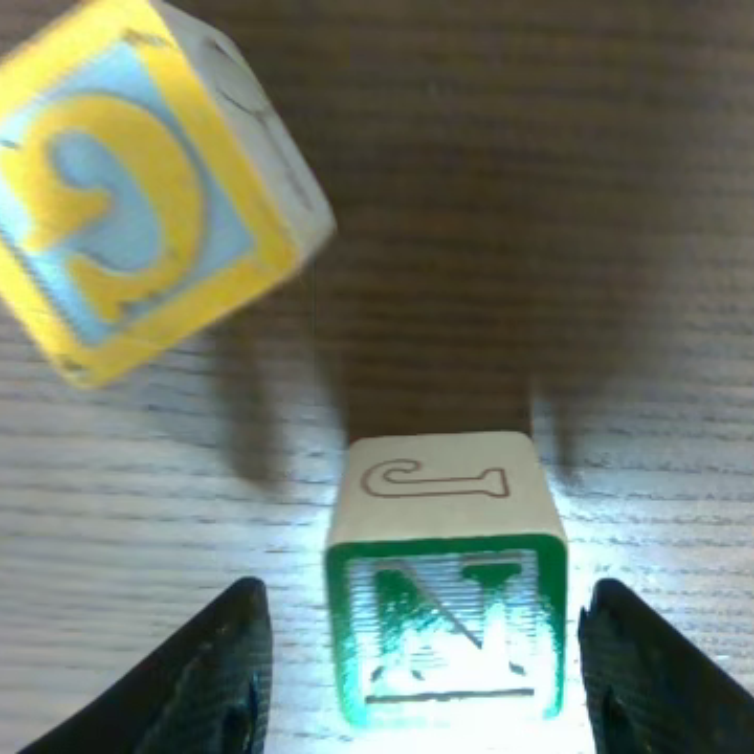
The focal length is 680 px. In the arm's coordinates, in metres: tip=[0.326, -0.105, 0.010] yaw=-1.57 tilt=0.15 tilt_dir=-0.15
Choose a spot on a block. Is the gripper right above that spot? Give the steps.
Block: at (107, 170)
Going straight down, the gripper lands at: (416, 617)
Gap right in the picture ≈ -0.031 m
Gap up in the picture ≈ 0.060 m
Picture right, in the arm's axes = (cos(yaw), sin(yaw)) = (cos(-1.57), sin(-1.57)) = (0.001, -1.000)
Picture up, in the arm's axes = (-sin(yaw), cos(yaw)) = (1.000, 0.001)
Move = gap right · picture right + gap up · picture up = -0.031 · (0.001, -1.000) + 0.060 · (1.000, 0.001) = (0.060, 0.031) m
Goal = tip + move = (0.326, -0.105) + (0.060, 0.031) = (0.386, -0.074) m
Length of the move = √(0.060² + 0.031²) = 0.068 m
Lined up (within 0.02 m)? 0.068 ≥ 0.02, so no
